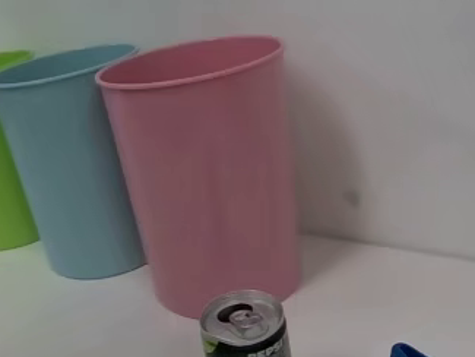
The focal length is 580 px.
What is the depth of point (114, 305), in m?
0.57
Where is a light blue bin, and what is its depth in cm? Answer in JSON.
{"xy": [60, 136], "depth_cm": 55.5}
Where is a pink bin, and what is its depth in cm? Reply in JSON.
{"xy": [206, 157], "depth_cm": 45.2}
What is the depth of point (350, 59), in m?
0.52
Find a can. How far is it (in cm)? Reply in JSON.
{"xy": [247, 348], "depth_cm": 33.0}
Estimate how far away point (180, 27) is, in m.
0.61
